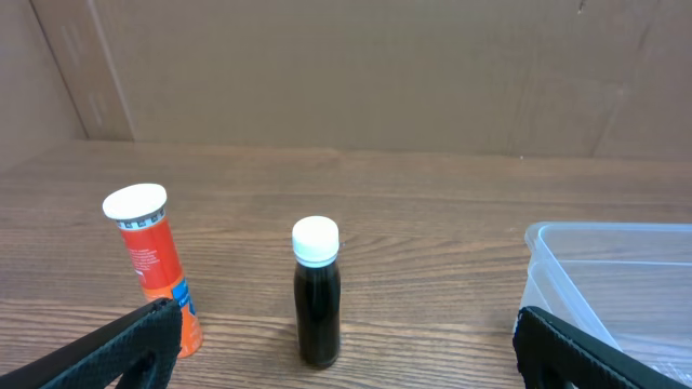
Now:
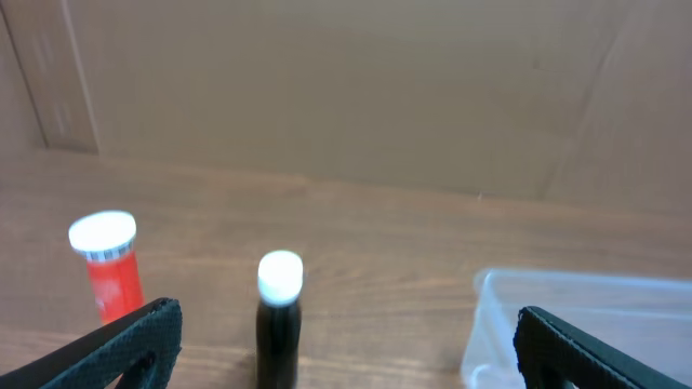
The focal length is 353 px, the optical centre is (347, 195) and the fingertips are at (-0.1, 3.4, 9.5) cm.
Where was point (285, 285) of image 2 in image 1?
[321, 247]
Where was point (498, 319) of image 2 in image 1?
[555, 274]
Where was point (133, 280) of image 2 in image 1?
[169, 249]
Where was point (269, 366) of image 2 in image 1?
[310, 332]
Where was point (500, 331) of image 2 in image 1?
[557, 286]
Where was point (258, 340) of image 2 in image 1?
[297, 306]
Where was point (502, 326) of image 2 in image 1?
[559, 282]
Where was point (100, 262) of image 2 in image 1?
[134, 230]
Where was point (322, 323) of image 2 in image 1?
[363, 290]
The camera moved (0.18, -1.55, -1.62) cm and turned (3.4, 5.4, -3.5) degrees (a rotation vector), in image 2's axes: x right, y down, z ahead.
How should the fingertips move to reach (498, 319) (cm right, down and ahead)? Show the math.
In image 1: (555, 274)
Lens distortion: small
With the camera's turn undone = (555, 274) rotated by (-3.4, -5.4, 3.5) degrees = (510, 303)
Parallax in y = 303 - 319 = -16 px
Pixels from centre = 303 - 195 = 108 px
Depth = (focal length * move down - pixels from centre * move ahead) / parallax = (353 * (-1.55) - 108 * (-1.62)) / (-16) = (-547.15 - (-174.96)) / (-16) = -372.19 / (-16) = 23.3 cm
Right of the camera = (x - centre x) * depth / focal length = (498 - 347) * 23.3 / 353 = 10.0 cm
Down from the camera = (y - centre y) * depth / focal length = (319 - 195) * 23.3 / 353 = 8.2 cm
From the fingertips = (right, down, depth) - fingertips = (10.0, 8.2, 23.3) - (-0.1, 3.4, 9.5) = (10.1, 4.8, 13.8) cm
If I closed now, would that point be between the fingertips? no
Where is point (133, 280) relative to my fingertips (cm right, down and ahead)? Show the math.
In image 1: (169, 249)
Lens distortion: small
With the camera's turn undone = (169, 249) rotated by (-3.4, -5.4, 3.5) degrees = (119, 261)
Parallax in y = 261 - 280 = -19 px
Pixels from centre = 261 - 195 = 66 px
Depth = (focal length * move down - pixels from centre * move ahead) / parallax = (353 * (-1.55) - 66 * (-1.62)) / (-19) = (-547.15 - (-106.92)) / (-19) = -440.23 / (-19) = 23.2 cm
Right of the camera: about -14.3 cm
Down from the camera: about 5.7 cm
From the fingertips = (right, down, depth) - fingertips = (-14.3, 5.7, 23.2) - (-0.1, 3.4, 9.5) = (-14.2, 2.3, 13.7) cm
If I closed now, would that point be between the fingertips? no
